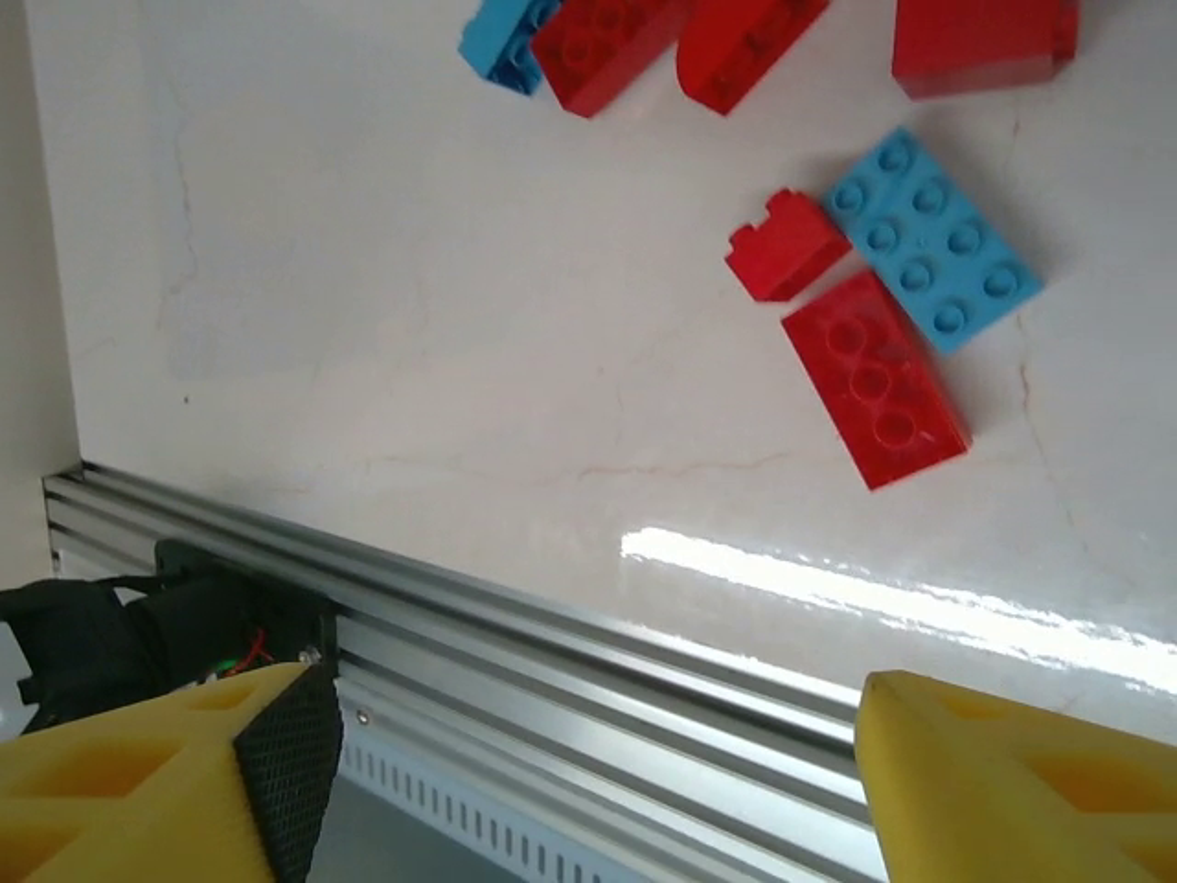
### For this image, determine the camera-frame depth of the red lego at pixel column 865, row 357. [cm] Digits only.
22.7

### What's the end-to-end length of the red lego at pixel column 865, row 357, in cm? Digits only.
6.2

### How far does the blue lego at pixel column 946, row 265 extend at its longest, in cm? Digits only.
6.2

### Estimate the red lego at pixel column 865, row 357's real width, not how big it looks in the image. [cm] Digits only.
3.4

